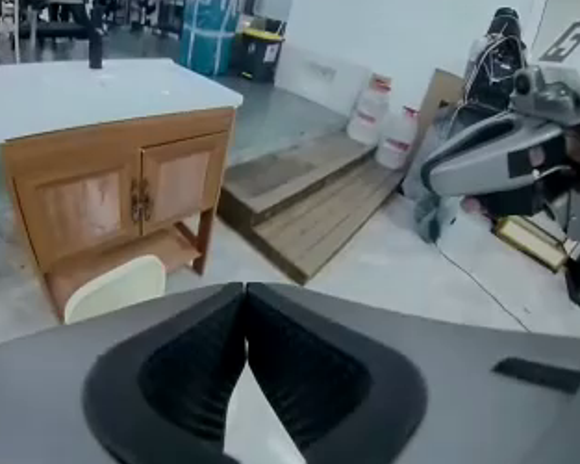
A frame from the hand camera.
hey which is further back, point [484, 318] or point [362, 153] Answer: point [362, 153]
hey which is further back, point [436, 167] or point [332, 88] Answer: point [332, 88]
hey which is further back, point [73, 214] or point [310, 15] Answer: point [310, 15]
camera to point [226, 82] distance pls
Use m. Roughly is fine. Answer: 2.4
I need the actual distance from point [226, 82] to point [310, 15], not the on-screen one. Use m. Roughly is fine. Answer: 1.2
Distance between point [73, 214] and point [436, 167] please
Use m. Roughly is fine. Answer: 0.6
